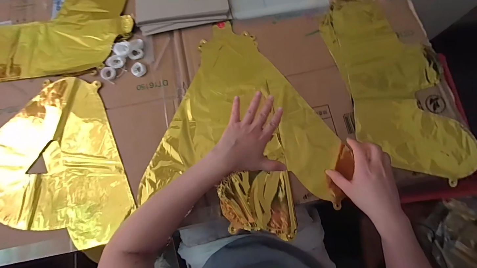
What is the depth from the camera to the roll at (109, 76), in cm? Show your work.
Edges: (111, 67), (111, 83)
Physical span across the view ≈ 3.2 cm
Span in pixels = 83 - 67 = 16 px
Focal length ≈ 220 px
Depth = focal length · physical span / span in pixels = 220 · 3.2 / 16 = 44.0 cm
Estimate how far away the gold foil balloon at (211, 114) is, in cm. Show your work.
Edges: (218, 24), (140, 204)
Physical span across the view ≈ 37.7 cm
Span in pixels = √((218 - 140)² + (204 - 24)²) = 196 px
Depth = focal length · physical span / span in pixels = 220 · 37.7 / 196 = 42.3 cm
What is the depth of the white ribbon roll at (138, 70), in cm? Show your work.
Edges: (130, 69), (146, 69)
Physical span across the view ≈ 3.2 cm
Span in pixels = 146 - 130 = 16 px
Depth = focal length · physical span / span in pixels = 220 · 3.2 / 16 = 44.0 cm
